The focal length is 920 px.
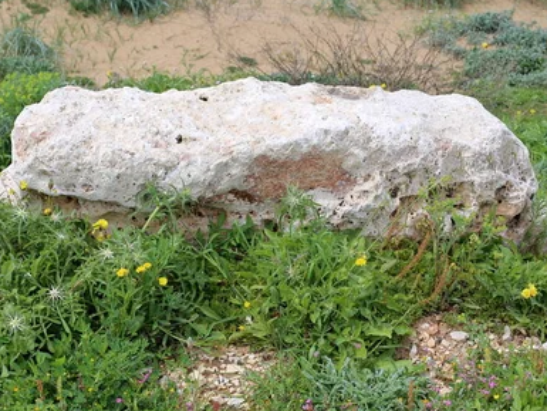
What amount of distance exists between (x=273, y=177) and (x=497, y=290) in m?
1.24

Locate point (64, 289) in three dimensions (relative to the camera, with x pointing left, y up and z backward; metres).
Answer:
(0.97, -0.39, -4.31)

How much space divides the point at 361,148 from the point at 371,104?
1.49ft

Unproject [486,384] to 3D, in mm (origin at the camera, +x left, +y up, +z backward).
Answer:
(-937, -787, -4034)

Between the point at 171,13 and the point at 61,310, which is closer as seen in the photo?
the point at 61,310

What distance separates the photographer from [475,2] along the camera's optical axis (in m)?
11.6

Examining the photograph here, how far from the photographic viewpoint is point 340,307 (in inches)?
169

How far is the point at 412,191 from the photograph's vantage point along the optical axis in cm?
478

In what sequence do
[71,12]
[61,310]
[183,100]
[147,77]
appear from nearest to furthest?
[61,310], [183,100], [147,77], [71,12]

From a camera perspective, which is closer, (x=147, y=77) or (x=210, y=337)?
(x=210, y=337)

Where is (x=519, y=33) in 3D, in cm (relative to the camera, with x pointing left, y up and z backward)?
(-273, 191, -1019)

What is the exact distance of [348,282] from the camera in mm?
4314

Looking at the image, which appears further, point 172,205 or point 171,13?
point 171,13

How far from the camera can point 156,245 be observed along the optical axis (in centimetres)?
448

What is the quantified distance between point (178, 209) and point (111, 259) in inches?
19.3

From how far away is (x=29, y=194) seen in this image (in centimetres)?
473

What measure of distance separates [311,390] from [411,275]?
899mm

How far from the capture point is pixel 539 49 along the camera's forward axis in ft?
32.4

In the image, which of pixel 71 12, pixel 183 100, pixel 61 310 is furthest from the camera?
pixel 71 12

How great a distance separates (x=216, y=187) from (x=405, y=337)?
3.89 ft

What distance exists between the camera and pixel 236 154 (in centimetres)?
456

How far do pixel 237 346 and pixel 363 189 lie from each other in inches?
40.0

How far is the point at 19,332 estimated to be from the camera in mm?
4164
